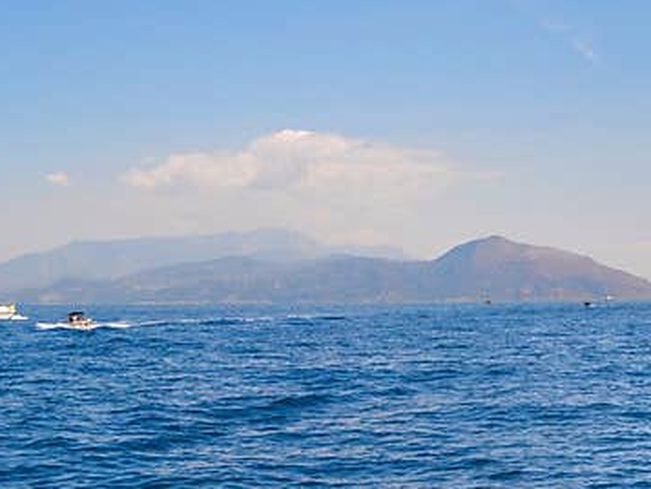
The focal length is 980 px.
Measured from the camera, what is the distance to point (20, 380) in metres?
47.7

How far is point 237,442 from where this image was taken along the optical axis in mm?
27668

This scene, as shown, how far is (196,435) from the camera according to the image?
2916 centimetres

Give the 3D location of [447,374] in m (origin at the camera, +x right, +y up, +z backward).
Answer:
(6.22, -6.64, -49.52)

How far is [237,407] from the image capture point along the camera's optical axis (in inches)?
1420

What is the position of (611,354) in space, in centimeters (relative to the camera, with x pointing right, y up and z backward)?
(1764, -681, -5979)

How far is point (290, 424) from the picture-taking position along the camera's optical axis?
3152cm

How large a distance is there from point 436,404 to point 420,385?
739cm

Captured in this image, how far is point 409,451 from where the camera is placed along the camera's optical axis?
1009 inches

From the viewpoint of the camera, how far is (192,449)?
26.4 m

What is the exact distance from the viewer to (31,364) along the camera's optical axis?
192 ft

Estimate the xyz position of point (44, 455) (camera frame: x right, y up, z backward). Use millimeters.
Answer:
(-7367, -5539, -25812)

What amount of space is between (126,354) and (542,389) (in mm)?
34300

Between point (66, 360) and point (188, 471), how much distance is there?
40506 millimetres

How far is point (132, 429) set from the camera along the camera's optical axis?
3038 cm
